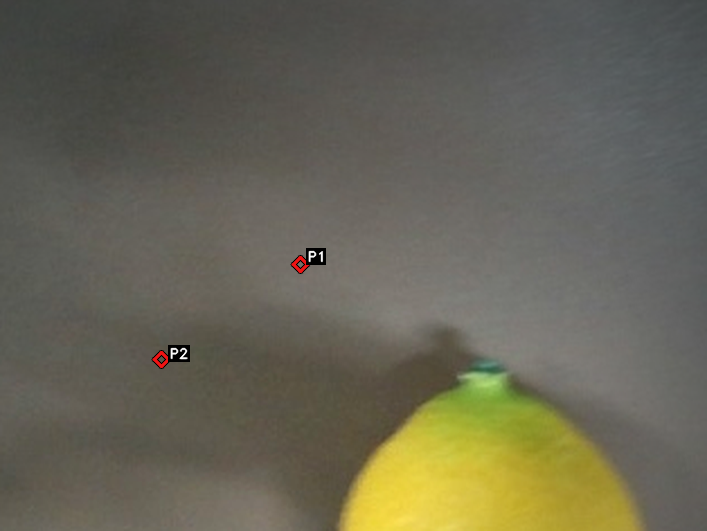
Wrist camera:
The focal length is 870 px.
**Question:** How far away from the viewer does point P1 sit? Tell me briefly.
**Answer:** Maybe 19.3 cm.

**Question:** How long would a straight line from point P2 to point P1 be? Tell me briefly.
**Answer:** Close to 4.0 cm.

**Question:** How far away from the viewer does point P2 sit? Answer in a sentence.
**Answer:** The camera is 20.2 cm from point P2.

